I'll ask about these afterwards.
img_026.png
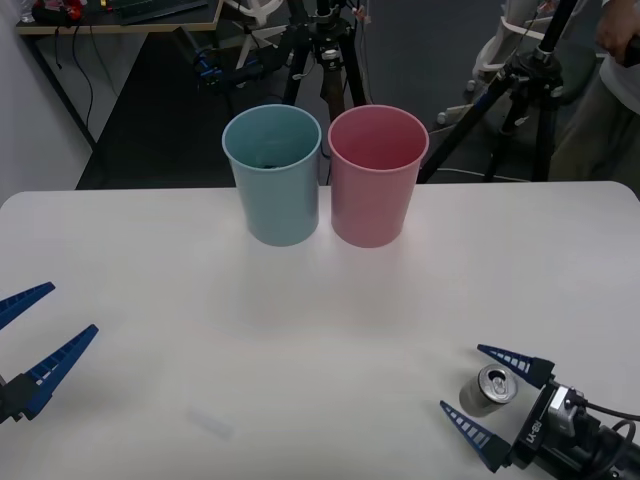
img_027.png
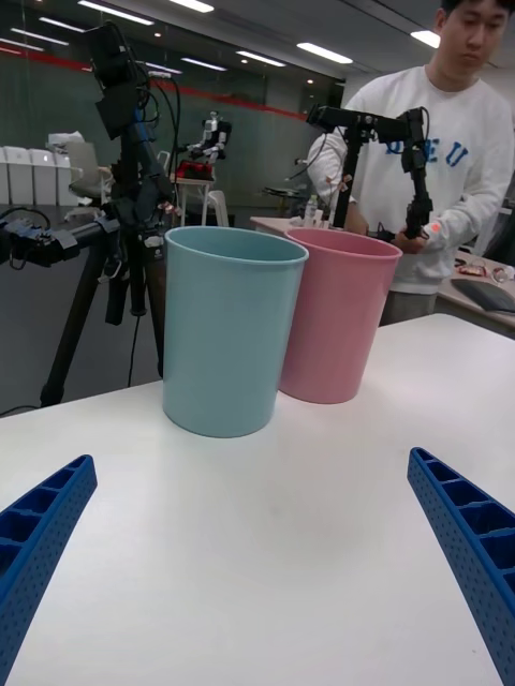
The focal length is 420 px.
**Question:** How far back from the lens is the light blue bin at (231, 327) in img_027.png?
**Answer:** Close to 41 centimetres.

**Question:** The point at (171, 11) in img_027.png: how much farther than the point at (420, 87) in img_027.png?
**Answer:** Close to 304 centimetres.

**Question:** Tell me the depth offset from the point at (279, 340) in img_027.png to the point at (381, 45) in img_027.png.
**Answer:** It's 391 centimetres deeper.

